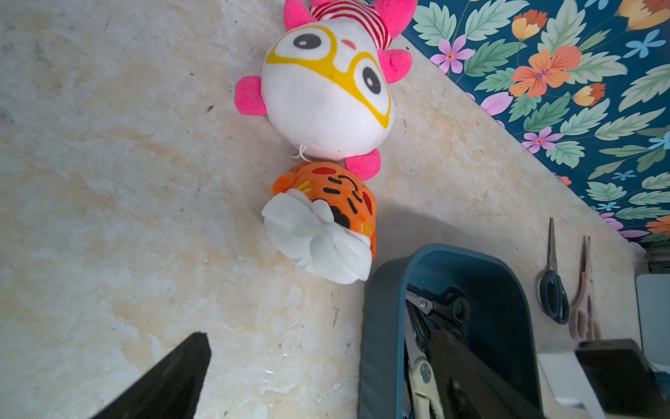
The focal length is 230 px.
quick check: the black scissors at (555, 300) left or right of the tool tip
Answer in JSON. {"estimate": "right"}
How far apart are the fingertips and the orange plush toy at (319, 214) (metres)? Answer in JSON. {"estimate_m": 0.083}
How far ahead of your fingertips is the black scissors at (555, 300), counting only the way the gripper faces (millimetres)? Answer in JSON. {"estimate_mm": 197}
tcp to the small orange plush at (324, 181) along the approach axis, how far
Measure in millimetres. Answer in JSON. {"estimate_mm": 113}
